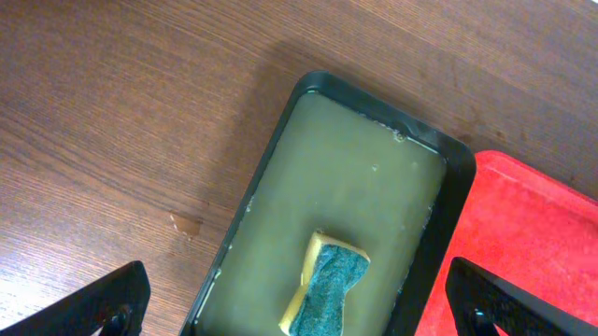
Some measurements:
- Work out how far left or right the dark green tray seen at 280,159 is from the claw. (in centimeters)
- I'd say 1.9 centimeters to the left.
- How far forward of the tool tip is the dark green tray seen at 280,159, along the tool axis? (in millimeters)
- Approx. 199 millimeters.
